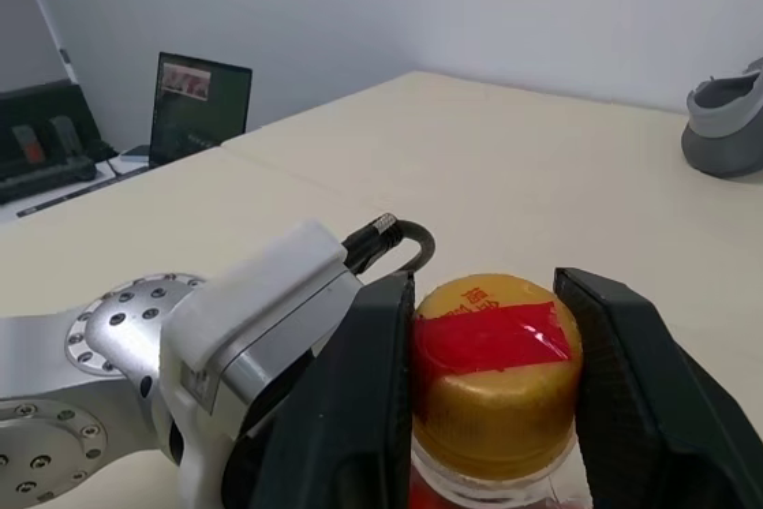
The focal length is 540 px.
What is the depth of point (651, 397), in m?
0.063
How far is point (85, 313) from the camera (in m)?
0.194
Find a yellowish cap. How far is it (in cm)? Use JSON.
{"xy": [493, 423], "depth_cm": 7.5}
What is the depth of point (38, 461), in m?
0.179
